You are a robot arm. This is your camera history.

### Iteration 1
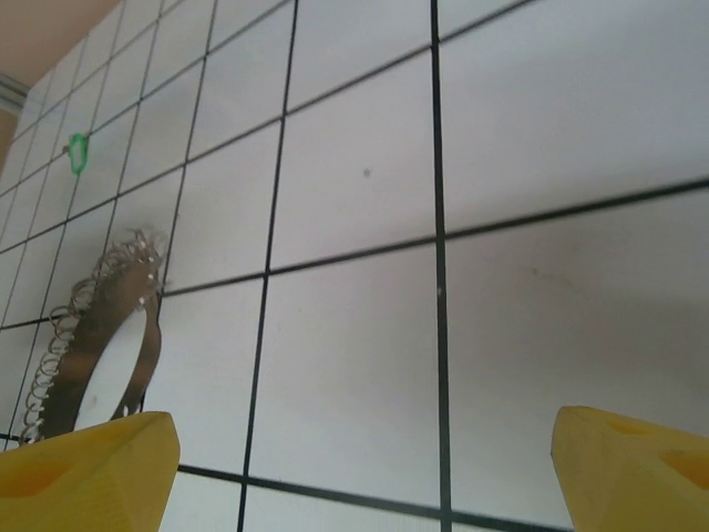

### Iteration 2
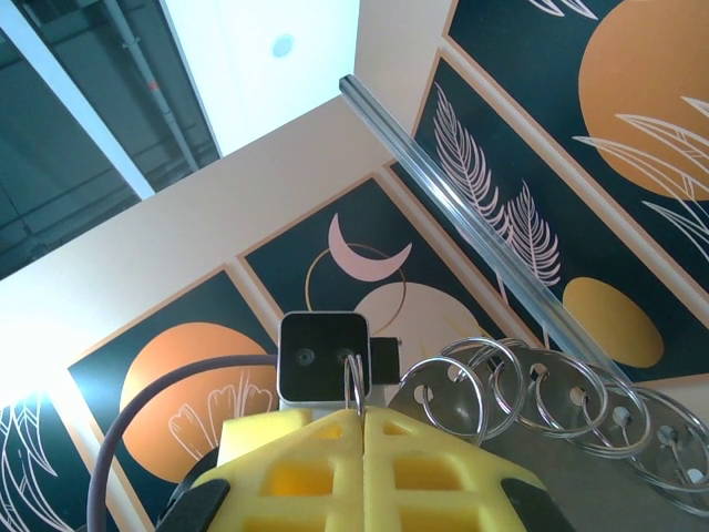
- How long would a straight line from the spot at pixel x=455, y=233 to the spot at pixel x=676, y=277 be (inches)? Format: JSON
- {"result_in": 15.2}
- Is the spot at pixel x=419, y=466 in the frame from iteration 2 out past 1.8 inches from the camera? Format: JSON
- {"result": true}
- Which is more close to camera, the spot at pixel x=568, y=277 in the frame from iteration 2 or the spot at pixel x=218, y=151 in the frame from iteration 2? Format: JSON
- {"result": "spot at pixel x=568, y=277 in the frame from iteration 2"}
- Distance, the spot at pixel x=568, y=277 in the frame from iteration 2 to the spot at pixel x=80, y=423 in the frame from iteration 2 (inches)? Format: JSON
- {"result_in": 33.3}
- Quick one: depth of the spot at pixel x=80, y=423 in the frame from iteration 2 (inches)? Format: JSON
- {"result_in": 27.8}
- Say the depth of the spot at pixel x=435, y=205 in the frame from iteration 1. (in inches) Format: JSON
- {"result_in": 7.2}
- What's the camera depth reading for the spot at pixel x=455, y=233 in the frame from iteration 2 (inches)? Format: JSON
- {"result_in": 34.4}
